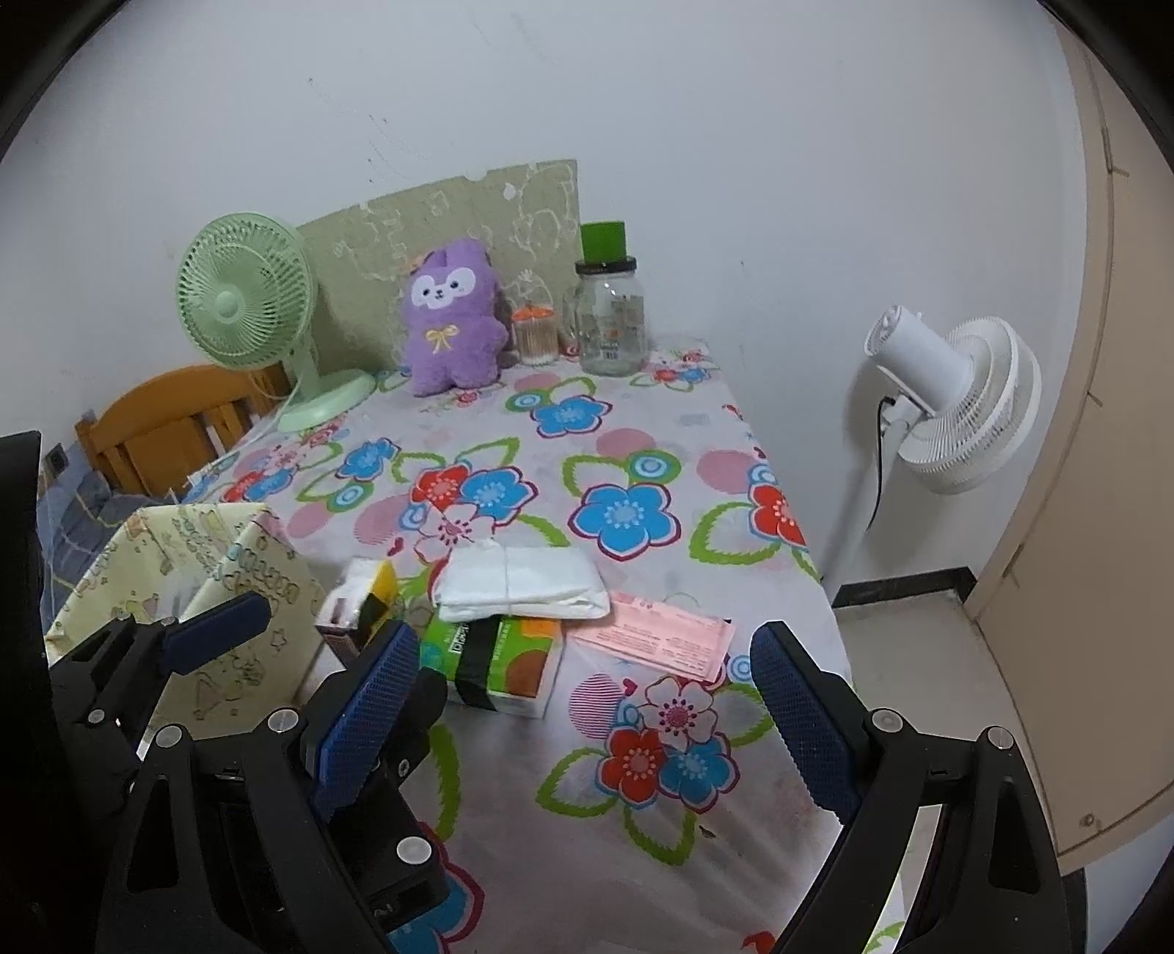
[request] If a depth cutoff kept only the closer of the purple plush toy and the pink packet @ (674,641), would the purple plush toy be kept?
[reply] no
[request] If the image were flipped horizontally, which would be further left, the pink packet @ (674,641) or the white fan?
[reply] the white fan
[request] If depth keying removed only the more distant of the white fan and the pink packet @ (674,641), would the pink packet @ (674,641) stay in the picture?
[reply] yes
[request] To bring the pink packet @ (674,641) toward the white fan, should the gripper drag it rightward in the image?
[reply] yes
